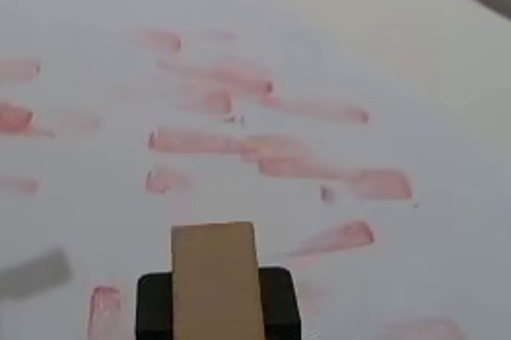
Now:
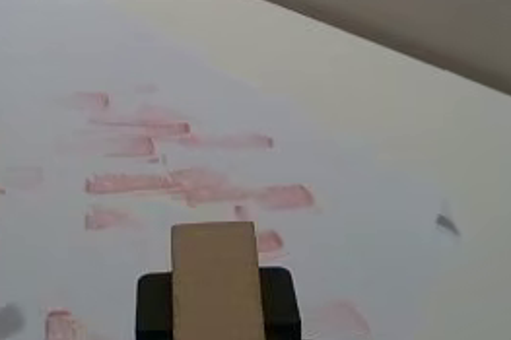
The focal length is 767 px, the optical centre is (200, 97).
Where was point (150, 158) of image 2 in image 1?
[226, 117]
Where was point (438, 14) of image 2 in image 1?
out of view
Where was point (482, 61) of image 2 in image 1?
out of view
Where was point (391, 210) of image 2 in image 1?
[502, 216]
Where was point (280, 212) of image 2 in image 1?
[372, 202]
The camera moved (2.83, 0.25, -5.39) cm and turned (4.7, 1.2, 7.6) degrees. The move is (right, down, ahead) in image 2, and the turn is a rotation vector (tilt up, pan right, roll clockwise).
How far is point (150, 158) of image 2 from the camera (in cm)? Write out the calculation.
Same point in image 1: (226, 117)
Lens distortion: small
With the camera's turn undone = (226, 117) rotated by (-4.7, -1.2, -7.6) degrees = (217, 177)
Shift in x = 217 - 150 = 67 px
Pixels from centre = 217 - 200 = 17 px
Depth = (focal length * move right - pixels from centre * move ahead) / shift = (767 * 2.83 - 17 * (-5.39)) / 67 = (2170.61 - (-91.63)) / 67 = 2262.24 / 67 = 33.8 cm
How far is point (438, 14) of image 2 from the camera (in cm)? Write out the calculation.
Same point in image 1: out of view, so can't triangulate
Depth ≈ 40.4 cm
